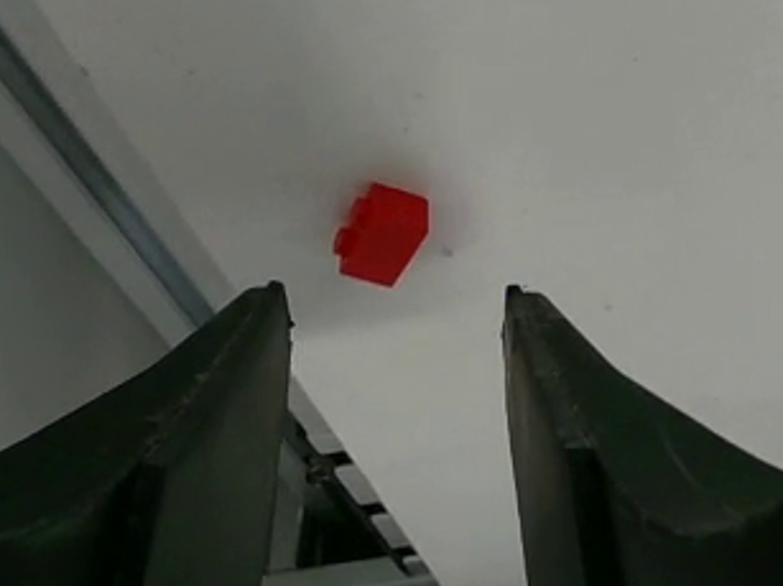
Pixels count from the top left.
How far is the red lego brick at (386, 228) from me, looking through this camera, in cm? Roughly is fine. 16 centimeters
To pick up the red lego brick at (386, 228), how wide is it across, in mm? 12 millimeters
